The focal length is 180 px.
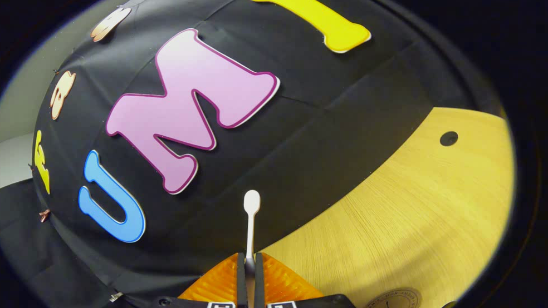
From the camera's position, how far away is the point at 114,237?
384mm

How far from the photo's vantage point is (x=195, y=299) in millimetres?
55

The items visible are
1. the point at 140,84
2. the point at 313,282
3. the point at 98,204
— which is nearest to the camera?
the point at 313,282

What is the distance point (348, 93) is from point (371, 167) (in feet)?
0.677

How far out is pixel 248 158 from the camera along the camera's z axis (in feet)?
1.230

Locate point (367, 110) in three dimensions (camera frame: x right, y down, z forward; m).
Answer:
(0.218, -0.118, 0.365)

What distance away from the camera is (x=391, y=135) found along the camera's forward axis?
38.5 centimetres

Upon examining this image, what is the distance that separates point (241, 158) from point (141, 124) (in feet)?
0.827

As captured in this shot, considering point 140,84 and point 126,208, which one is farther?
point 126,208

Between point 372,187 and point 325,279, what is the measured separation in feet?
0.824

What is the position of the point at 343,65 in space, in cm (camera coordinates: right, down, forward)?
(16.3, -22.6, 33.1)

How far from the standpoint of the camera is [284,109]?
1.156 ft

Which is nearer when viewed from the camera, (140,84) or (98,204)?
(140,84)

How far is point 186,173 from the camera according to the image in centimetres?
36.6

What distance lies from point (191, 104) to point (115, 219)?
488 millimetres

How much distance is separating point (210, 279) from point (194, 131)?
1.072 ft

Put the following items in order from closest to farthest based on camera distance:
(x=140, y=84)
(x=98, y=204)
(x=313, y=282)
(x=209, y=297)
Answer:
(x=209, y=297)
(x=313, y=282)
(x=140, y=84)
(x=98, y=204)

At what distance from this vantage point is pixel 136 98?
0.998 ft

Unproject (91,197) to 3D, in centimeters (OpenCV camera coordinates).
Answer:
(-59.0, 13.8, 33.7)

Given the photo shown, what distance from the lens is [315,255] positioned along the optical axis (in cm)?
31.5

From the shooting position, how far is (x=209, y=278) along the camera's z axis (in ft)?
0.263

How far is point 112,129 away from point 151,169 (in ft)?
0.557

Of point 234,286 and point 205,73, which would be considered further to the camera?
point 205,73
